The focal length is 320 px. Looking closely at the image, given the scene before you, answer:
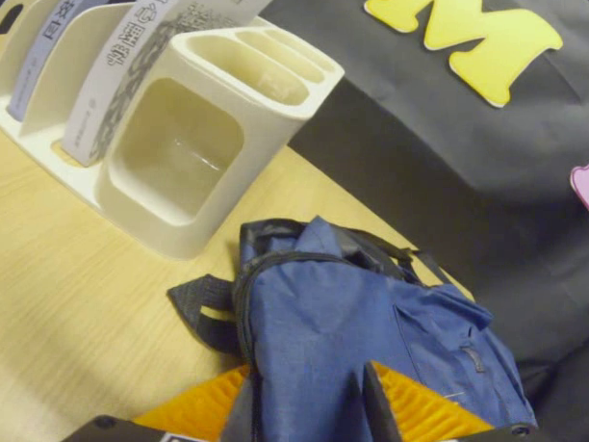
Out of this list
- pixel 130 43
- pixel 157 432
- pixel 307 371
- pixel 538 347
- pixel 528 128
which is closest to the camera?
pixel 157 432

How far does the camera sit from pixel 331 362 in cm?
15.4

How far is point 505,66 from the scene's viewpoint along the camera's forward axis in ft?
1.53

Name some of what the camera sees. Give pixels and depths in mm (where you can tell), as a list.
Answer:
- shelf (185, 160)
- blue schoolbag (320, 313): 186 mm

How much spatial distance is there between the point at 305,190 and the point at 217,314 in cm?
34.2

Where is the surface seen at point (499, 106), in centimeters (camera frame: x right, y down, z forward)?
(39.8, -27.5, 49.9)

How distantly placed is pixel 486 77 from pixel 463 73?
0.05 metres

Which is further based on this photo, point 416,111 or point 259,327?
point 416,111

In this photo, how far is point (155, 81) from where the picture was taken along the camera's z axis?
16.7cm

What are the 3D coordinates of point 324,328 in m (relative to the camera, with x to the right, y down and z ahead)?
(0.018, 0.071, 0.175)

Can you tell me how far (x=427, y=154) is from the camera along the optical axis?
569mm

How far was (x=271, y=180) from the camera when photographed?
0.46 m

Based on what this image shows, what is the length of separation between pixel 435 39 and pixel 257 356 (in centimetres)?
68.1

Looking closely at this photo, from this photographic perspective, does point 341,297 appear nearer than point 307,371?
No

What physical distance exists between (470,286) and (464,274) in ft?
0.14

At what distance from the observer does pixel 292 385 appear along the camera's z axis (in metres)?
0.13

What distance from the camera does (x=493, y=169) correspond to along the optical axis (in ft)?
1.77

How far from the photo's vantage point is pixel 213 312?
7.80 inches
